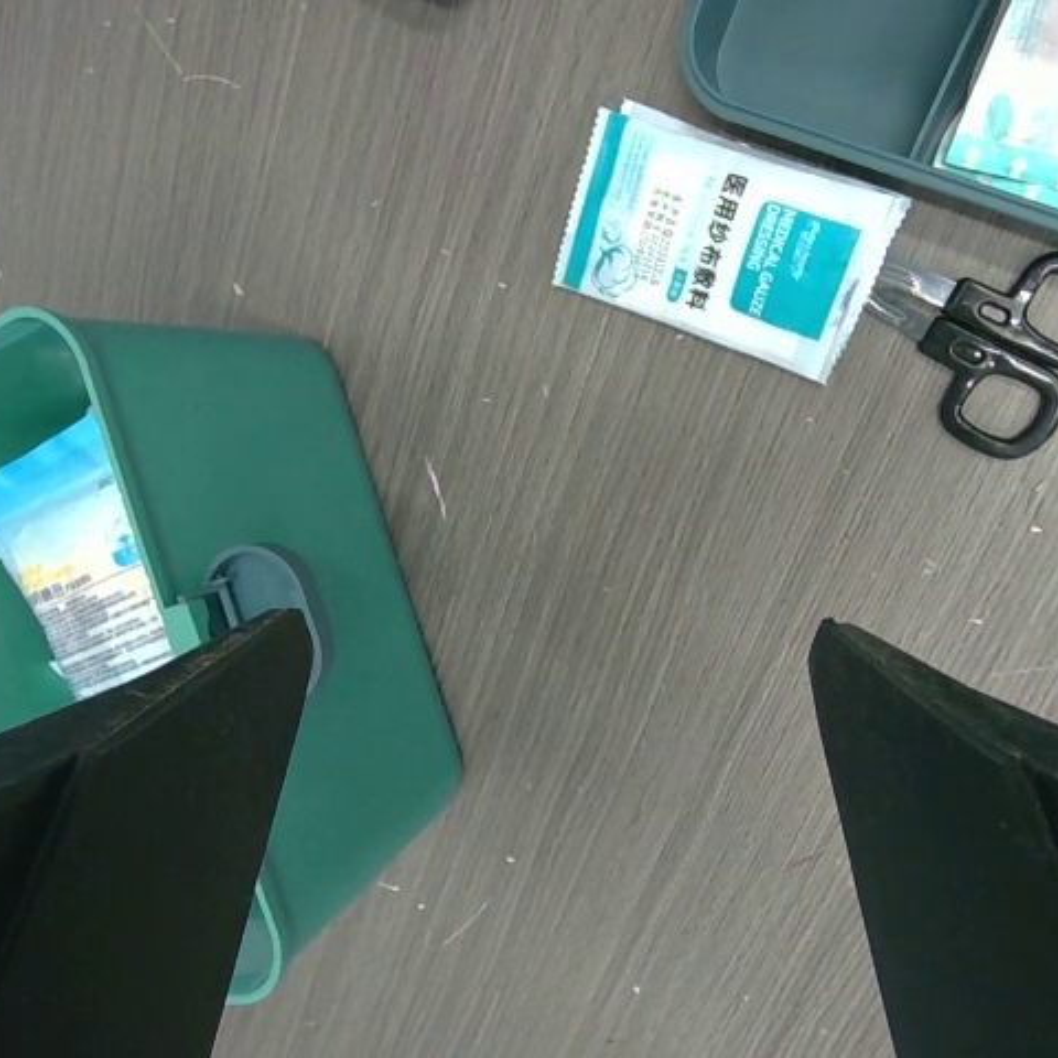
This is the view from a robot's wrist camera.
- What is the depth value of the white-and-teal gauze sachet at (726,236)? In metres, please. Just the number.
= 0.275
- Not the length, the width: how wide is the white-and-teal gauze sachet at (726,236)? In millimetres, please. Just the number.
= 60
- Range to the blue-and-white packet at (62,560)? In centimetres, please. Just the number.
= 32.7
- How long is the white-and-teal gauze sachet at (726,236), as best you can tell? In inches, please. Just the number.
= 4.1
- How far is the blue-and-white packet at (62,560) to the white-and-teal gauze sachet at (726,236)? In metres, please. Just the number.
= 0.270
